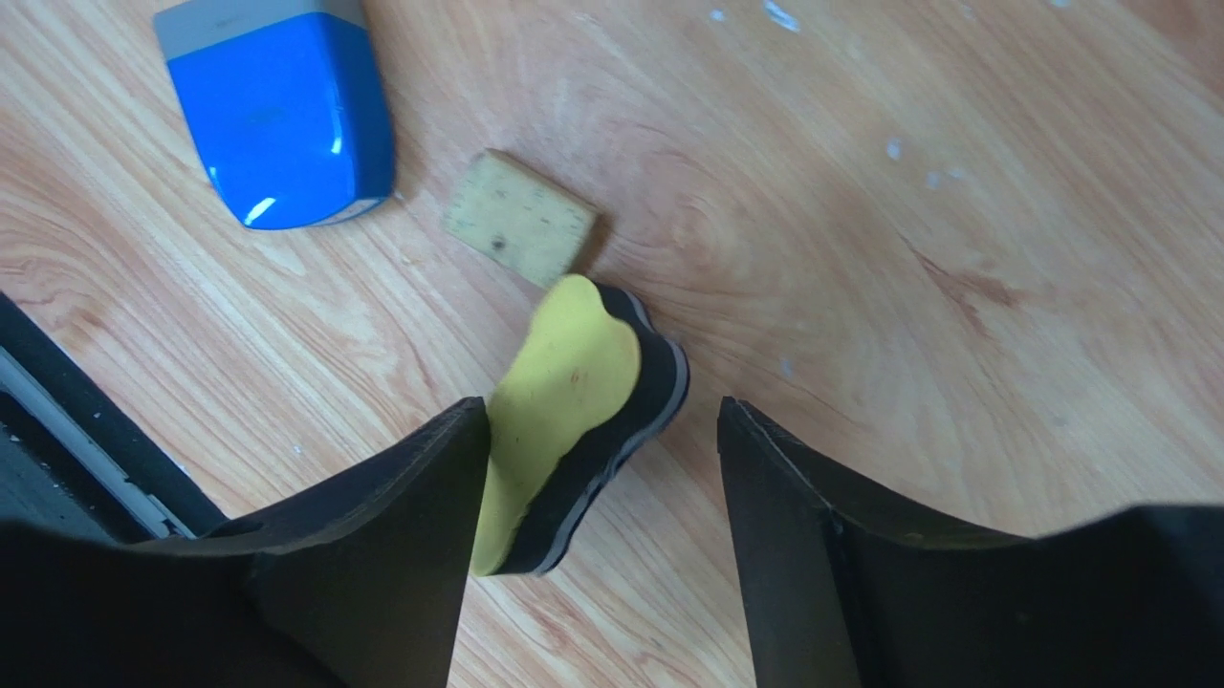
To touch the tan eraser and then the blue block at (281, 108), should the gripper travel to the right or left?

Left.

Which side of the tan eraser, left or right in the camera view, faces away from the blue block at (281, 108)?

Right.

